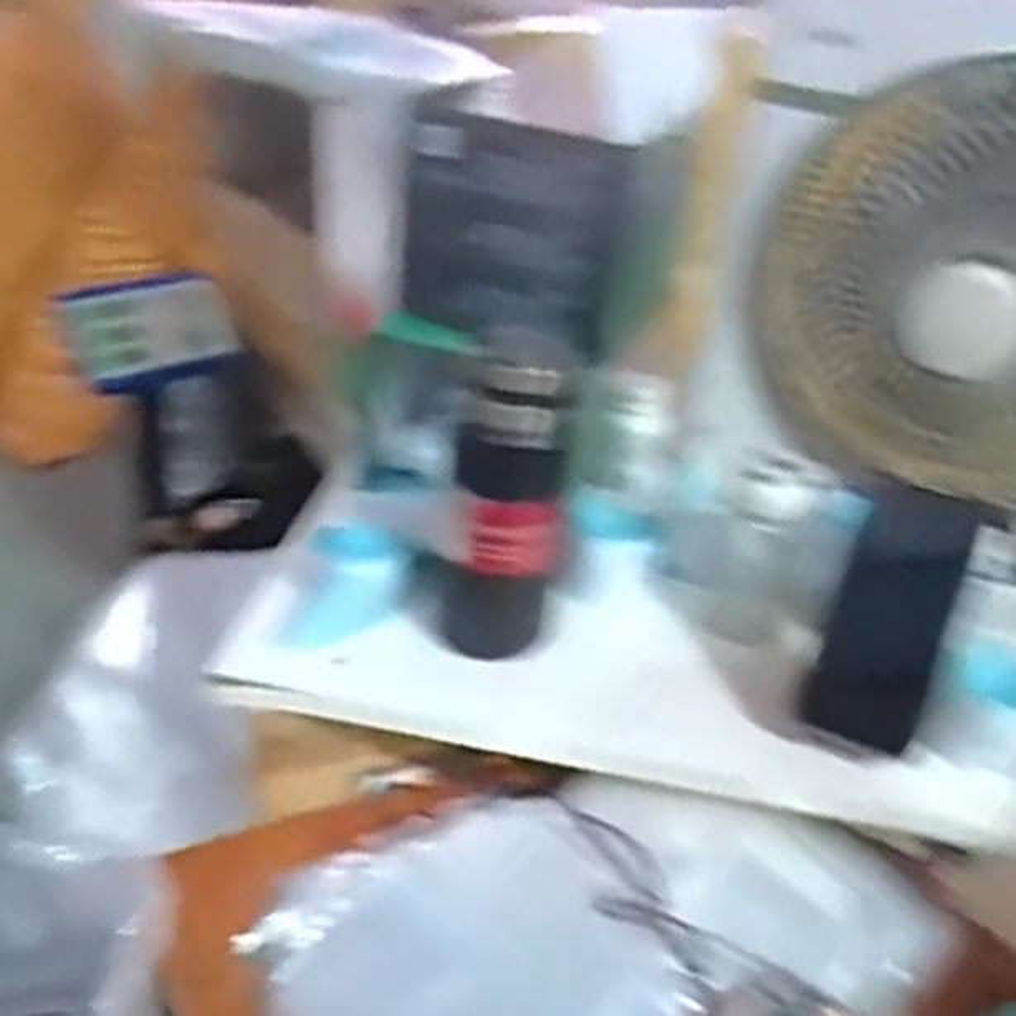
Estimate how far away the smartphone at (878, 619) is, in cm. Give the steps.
Edges: (932, 492), (849, 740)
Real span parallel to the image plane ≈ 16.1 cm
Apparent span = √((932 − 849)² + (740 − 492)²) = 262 px
Focal length ≈ 1050 px
Depth = focal length × real span / apparent span = 1050 × 16.1 / 262 = 64.5 cm
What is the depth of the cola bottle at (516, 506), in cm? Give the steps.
Edges: (519, 362), (493, 659)
Real span parallel to the image plane ≈ 19.6 cm
Apparent span = √((519 − 493)² + (659 − 362)²) = 298 px
Depth = focal length × real span / apparent span = 1050 × 19.6 / 298 = 69.1 cm
